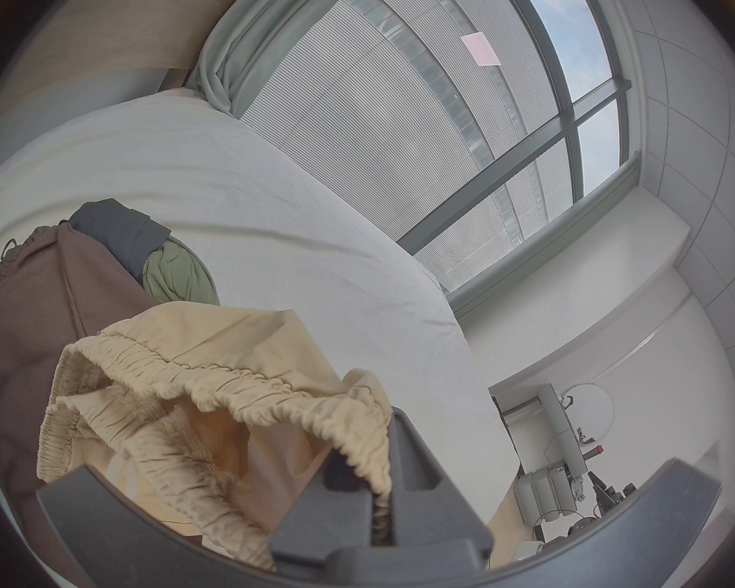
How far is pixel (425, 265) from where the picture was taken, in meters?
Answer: 1.641 m
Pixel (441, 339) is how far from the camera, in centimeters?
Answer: 91.5 cm
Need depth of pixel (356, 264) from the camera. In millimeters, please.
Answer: 719 mm
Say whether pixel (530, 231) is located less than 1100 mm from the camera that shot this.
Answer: no
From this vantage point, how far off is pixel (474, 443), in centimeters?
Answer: 58.5 cm
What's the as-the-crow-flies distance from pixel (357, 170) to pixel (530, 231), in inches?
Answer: 62.1 in
